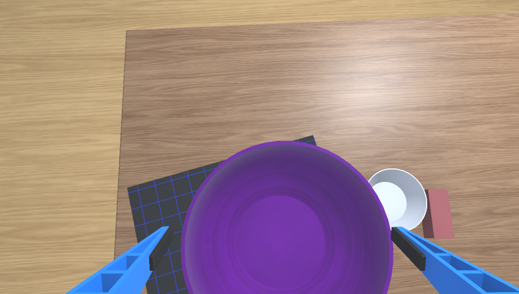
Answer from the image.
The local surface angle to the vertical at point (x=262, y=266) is 90°.
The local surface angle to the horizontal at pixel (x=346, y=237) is 50°.
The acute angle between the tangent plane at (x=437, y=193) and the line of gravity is 90°.
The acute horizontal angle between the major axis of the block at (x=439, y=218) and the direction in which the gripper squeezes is 90°.
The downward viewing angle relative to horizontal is 75°.
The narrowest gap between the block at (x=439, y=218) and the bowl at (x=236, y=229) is 99 millimeters.
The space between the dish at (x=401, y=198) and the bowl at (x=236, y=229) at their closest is 23 millimeters.
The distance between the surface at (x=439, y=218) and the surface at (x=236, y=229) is 267 millimeters.
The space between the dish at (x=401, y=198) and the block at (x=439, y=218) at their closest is 8 millimeters.
